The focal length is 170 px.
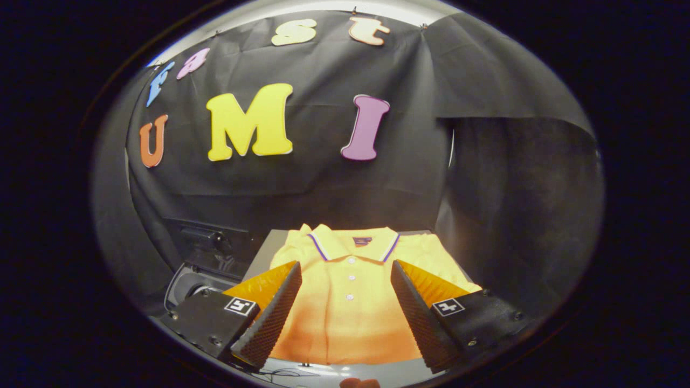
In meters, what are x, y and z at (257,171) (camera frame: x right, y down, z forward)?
(-0.352, -0.111, 0.592)

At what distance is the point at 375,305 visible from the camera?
0.17 metres

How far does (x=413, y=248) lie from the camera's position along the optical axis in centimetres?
30.4

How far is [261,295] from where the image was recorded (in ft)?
0.26

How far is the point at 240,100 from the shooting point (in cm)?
44.8

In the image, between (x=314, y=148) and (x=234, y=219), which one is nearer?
(x=314, y=148)

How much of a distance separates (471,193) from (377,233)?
420 millimetres

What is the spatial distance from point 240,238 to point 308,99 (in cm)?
54.3

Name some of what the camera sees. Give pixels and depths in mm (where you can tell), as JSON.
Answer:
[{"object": "yellow polo shirt", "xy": [347, 269], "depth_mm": 240}, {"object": "washing machine", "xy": [202, 267]}]

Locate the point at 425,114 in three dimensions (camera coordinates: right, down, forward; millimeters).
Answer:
(283, -352, 536)

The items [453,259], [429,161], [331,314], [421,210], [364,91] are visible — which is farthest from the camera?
[421,210]

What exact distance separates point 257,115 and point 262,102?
5.9cm

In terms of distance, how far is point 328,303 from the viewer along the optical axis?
0.17 meters

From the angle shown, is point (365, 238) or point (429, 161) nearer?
point (365, 238)

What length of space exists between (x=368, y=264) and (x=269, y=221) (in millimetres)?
589

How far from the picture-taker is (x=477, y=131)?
42.2cm

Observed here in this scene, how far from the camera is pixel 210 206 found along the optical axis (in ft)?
2.03

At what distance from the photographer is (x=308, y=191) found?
0.67 m
